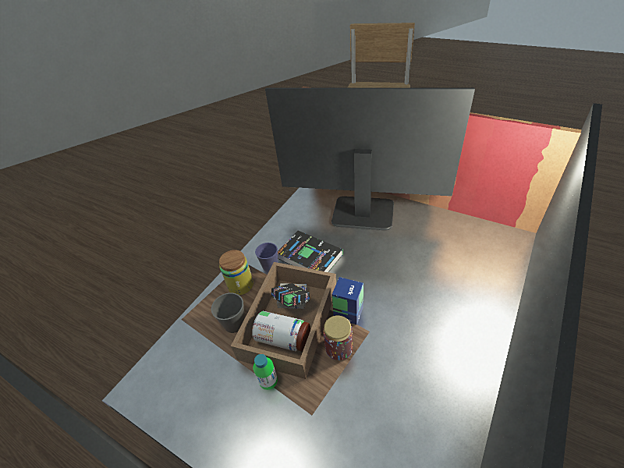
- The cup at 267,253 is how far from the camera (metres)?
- Approx. 1.27 meters
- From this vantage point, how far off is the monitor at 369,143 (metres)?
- Approx. 1.21 meters
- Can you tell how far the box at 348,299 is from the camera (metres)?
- Approx. 1.02 meters
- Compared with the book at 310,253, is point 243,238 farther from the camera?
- Yes
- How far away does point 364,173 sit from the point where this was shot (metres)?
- Approx. 1.26 meters
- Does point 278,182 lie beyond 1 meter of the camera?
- Yes
